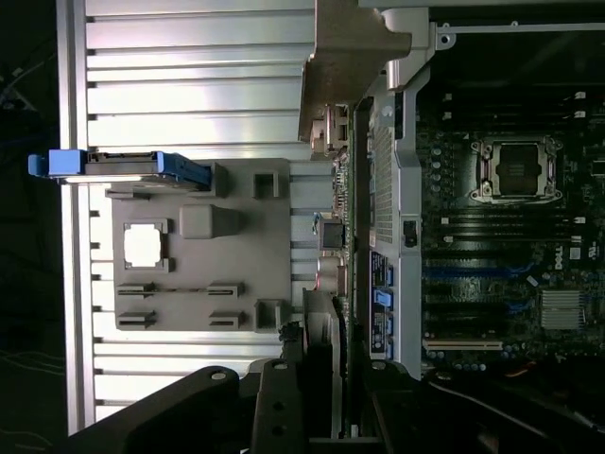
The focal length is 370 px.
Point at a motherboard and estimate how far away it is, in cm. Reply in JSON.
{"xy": [513, 158], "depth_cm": 41.4}
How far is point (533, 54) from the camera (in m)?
0.323
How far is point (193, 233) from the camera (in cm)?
30.9
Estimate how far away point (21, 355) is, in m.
1.356
